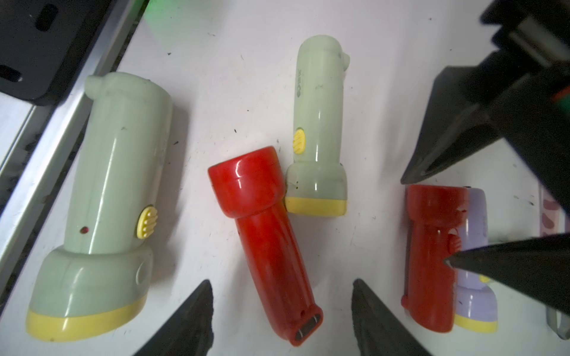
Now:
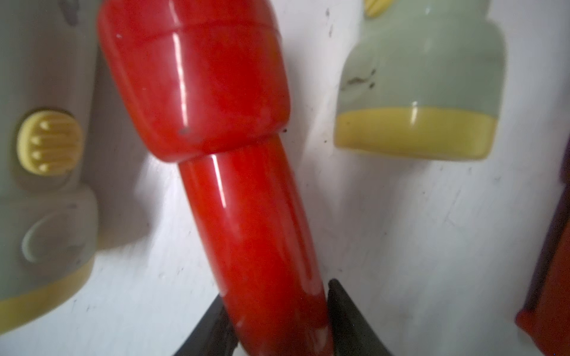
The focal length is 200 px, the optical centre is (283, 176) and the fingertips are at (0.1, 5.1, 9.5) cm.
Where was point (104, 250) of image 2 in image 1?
[152, 283]
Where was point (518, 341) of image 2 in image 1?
[405, 315]
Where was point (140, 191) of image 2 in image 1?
[170, 244]
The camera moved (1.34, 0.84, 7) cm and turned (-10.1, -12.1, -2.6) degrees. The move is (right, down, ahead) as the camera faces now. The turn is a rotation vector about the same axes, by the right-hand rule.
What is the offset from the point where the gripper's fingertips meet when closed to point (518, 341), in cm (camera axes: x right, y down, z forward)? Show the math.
Match in image 1: (405, 315)
Lens distortion: small
Without the rotation = (405, 315) rotated by (10.1, 12.1, 2.6) degrees = (447, 291)
Shift in x = 447 − 518 = -71 px
Pixels from centre = 447 − 283 = 164 px
Depth = (focal length × move right − pixels from centre × move ahead) / shift = (200 × 1.34 − 164 × 7) / (-71) = (268 − 1148) / (-71) = -880 / (-71) = 12.4 cm
Right of the camera ≈ 14.6 cm
Down from the camera ≈ 9.6 cm
From the fingertips = (right, down, depth) − fingertips = (14.6, 9.6, 12.4) − (0.1, 5.1, 9.5) = (14.5, 4.5, 2.9) cm
Would closing now pinch that exact spot? no
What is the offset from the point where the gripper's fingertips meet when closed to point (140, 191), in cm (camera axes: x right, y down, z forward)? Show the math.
Match in image 1: (170, 244)
Lens distortion: small
Without the rotation = (170, 244) rotated by (10.1, 12.1, 2.6) degrees = (222, 199)
Shift in x = 222 − 140 = 82 px
Pixels from centre = 222 − 283 = -61 px
Depth = (focal length × move right − pixels from centre × move ahead) / shift = (200 × 1.34 − (-61) × 7) / 82 = (268 − (-427)) / 82 = 695 / 82 = 8.5 cm
Right of the camera = (x − centre x) × depth / focal length = (140 − 283) × 8.5 / 200 = -6.1 cm
Down from the camera = (y − centre y) × depth / focal length = (191 − 176) × 8.5 / 200 = 0.6 cm
From the fingertips = (right, down, depth) − fingertips = (-6.1, 0.6, 8.5) − (0.1, 5.1, 9.5) = (-6.2, -4.5, -1.0) cm
Would closing now pinch that exact spot? no
